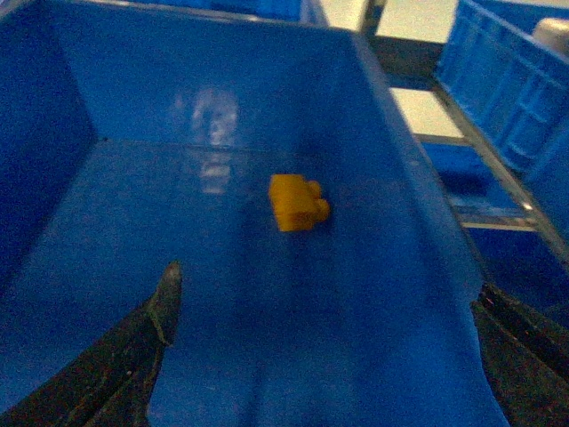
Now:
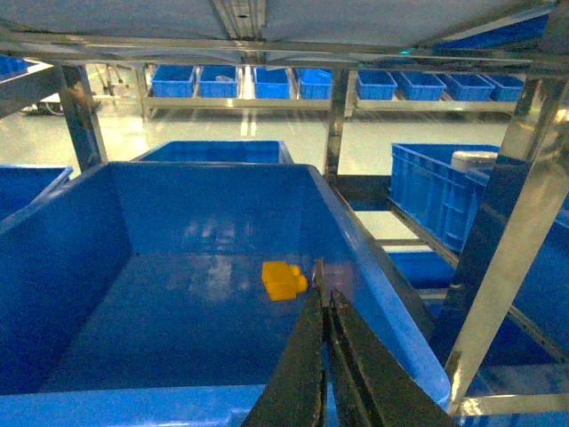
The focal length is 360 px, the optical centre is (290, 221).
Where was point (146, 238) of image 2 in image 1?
[113, 117]
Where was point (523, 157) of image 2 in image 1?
out of view
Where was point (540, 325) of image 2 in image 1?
out of view
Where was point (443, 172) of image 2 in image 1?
[534, 57]
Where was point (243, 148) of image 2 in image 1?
out of view
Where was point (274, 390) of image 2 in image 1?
on the gripper
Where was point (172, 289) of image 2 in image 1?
[148, 199]
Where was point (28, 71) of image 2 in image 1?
out of view
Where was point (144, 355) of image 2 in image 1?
[108, 302]
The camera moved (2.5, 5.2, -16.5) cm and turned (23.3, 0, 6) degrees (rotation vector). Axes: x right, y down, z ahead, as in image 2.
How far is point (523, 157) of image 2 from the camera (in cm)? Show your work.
In image 1: out of view, so can't triangulate
Depth by eye ≈ 25.0 cm
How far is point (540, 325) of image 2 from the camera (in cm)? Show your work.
In image 1: out of view, so can't triangulate
Depth by eye ≈ 50.2 cm
